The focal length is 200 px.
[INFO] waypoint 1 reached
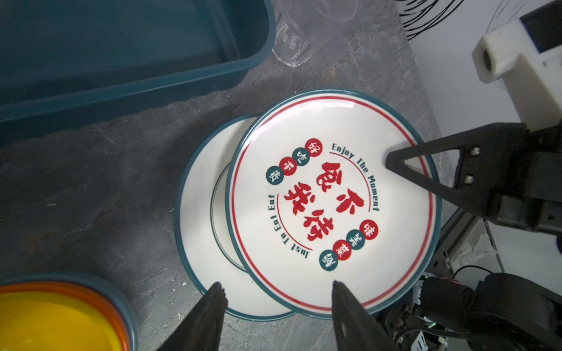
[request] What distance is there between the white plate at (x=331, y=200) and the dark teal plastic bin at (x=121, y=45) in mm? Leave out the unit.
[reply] 251
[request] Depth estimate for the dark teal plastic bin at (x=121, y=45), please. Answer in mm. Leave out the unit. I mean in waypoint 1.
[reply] 190
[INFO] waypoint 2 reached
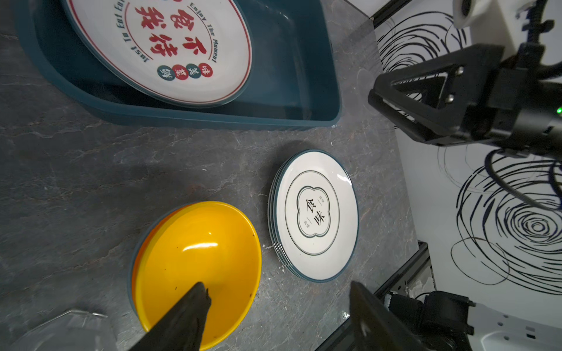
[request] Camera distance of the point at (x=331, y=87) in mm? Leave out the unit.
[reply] 344
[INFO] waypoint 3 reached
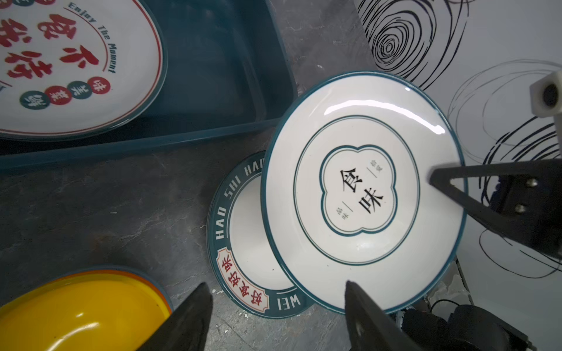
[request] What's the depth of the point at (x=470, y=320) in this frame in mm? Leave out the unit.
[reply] 284
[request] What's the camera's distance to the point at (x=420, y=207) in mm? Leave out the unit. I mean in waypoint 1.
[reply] 188
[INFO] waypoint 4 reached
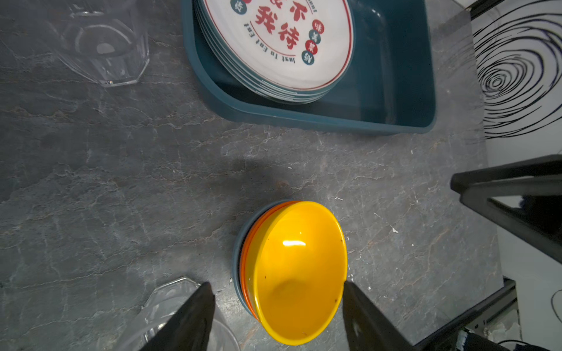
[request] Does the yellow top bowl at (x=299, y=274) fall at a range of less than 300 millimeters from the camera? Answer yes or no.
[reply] Yes.
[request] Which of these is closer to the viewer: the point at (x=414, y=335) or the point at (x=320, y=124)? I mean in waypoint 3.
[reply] point at (x=320, y=124)
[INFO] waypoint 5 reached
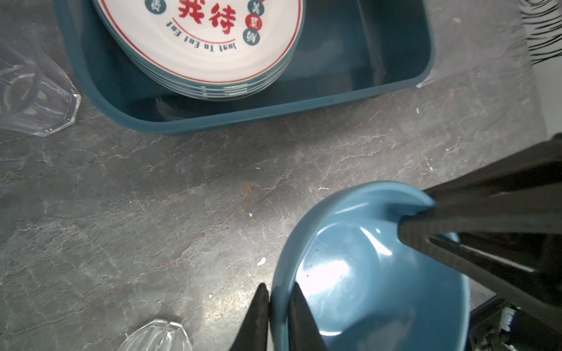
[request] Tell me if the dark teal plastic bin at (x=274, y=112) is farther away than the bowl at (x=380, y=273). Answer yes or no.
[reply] Yes.
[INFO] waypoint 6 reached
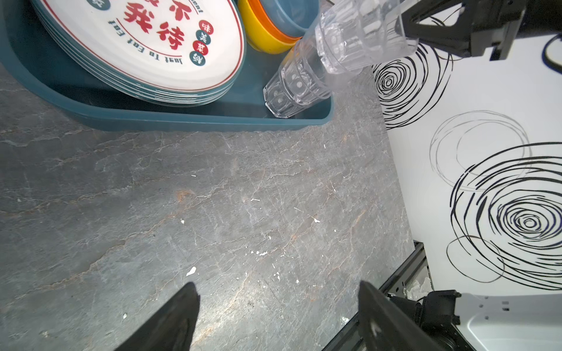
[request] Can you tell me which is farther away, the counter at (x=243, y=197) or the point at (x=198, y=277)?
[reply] counter at (x=243, y=197)
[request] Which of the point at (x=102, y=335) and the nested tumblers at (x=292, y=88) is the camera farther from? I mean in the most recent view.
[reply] nested tumblers at (x=292, y=88)
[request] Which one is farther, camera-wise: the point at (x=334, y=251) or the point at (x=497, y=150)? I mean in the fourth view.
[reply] point at (x=497, y=150)
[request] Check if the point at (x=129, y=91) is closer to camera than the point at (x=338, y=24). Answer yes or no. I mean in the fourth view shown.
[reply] Yes.
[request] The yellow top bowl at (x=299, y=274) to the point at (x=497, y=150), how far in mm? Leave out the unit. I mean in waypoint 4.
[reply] 707
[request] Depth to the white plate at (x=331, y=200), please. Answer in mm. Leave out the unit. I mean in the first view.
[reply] 202
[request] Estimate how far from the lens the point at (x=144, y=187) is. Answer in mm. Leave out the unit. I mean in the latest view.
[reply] 212
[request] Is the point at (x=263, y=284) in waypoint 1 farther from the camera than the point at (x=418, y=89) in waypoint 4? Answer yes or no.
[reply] No.
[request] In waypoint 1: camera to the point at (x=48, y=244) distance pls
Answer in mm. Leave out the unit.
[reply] 156
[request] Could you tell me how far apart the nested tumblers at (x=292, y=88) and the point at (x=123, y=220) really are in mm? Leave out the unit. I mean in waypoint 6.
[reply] 253
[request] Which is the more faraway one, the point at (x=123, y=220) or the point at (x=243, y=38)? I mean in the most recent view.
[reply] point at (x=243, y=38)
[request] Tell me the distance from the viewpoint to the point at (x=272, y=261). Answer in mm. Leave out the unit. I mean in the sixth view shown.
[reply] 292
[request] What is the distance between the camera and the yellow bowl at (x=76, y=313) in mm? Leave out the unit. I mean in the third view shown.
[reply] 139
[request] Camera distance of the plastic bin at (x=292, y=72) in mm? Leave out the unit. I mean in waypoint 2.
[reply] 372
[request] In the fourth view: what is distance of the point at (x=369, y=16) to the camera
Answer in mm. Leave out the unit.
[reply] 350
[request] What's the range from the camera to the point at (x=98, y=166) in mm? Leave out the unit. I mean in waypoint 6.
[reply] 192
